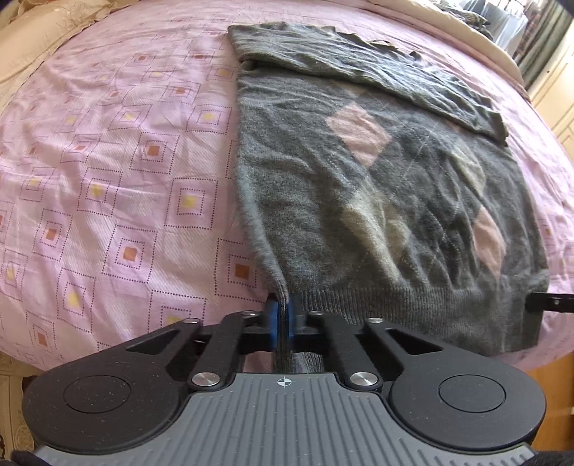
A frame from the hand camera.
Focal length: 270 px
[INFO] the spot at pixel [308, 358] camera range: 136 millimetres
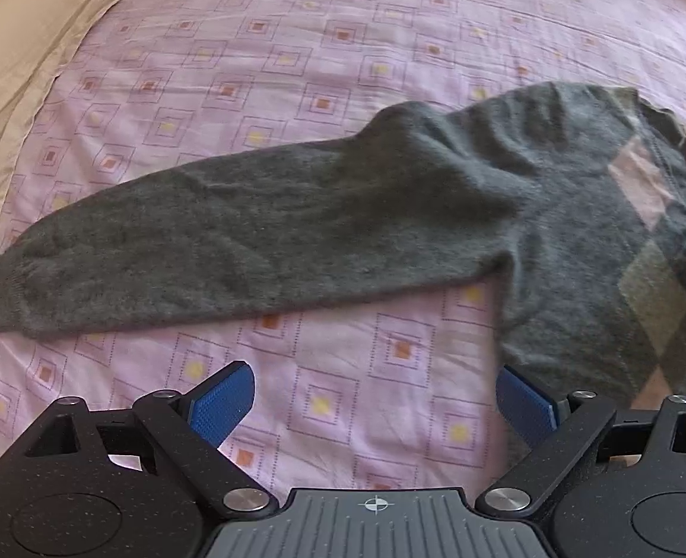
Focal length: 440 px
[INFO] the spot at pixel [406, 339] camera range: 266 millimetres
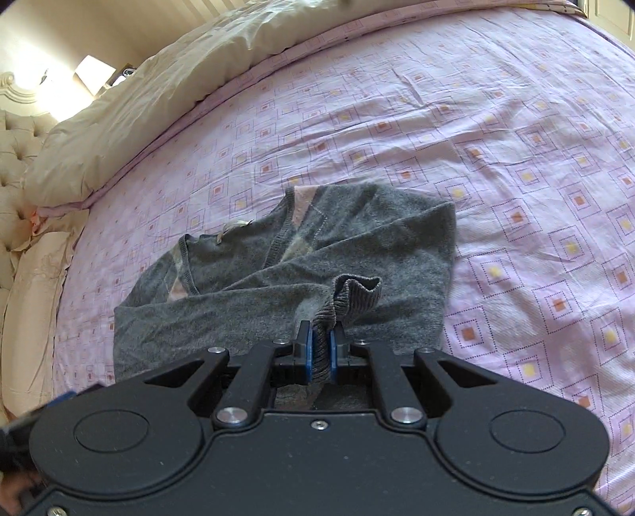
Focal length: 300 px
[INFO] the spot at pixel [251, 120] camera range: 470 millimetres
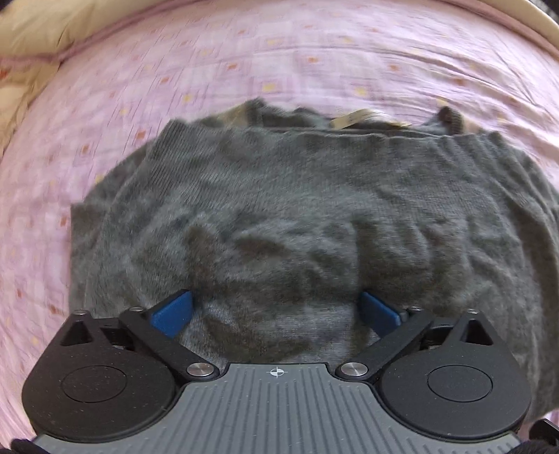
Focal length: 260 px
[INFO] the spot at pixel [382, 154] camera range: 164 millimetres
